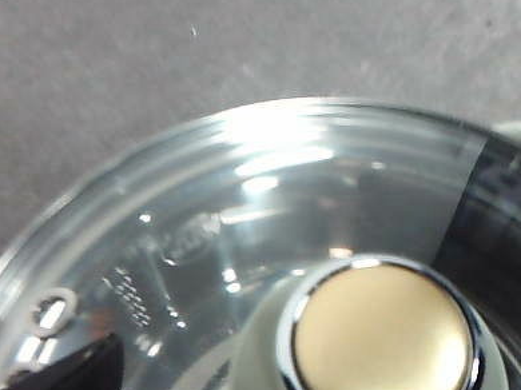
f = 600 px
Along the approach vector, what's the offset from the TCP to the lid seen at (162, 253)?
0.095 meters.
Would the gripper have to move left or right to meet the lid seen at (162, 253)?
Left.
